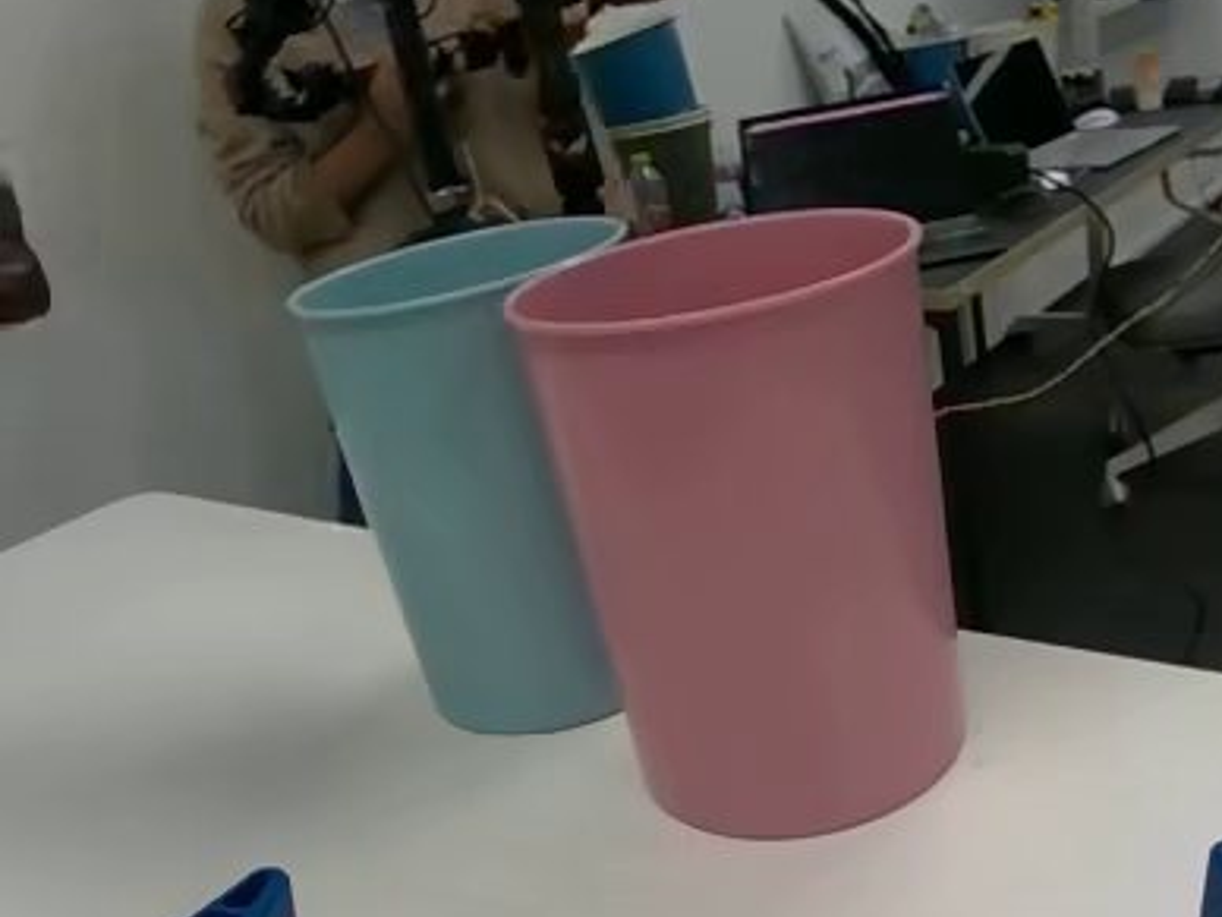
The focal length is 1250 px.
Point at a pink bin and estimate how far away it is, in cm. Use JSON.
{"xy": [748, 474], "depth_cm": 43.1}
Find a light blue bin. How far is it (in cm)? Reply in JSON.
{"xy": [439, 423], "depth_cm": 53.6}
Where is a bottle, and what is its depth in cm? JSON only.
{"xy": [653, 206], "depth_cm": 149.8}
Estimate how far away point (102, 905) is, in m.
0.527
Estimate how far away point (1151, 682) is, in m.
0.550
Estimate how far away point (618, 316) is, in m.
0.550
